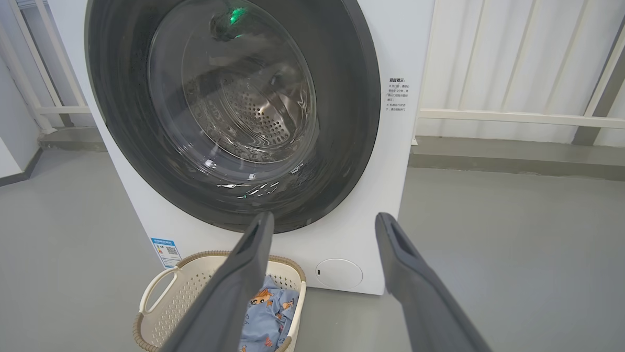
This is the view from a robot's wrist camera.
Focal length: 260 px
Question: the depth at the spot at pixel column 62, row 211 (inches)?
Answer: approximately 36.9 in

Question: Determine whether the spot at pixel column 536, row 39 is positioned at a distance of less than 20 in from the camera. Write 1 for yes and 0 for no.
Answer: 0

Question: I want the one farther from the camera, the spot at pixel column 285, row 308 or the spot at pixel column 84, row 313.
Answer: the spot at pixel column 84, row 313

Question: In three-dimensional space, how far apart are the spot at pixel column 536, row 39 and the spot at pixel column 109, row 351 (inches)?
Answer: approximately 63.9 in

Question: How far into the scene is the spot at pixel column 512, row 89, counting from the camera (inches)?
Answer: approximately 40.8 in

